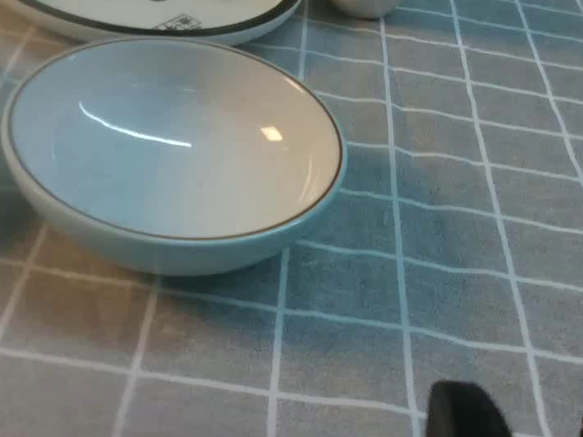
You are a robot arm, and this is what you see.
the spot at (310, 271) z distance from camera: 308 mm
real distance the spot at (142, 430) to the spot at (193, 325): 48 mm
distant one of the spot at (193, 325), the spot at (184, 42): The spot at (184, 42)
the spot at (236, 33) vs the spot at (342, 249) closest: The spot at (342, 249)
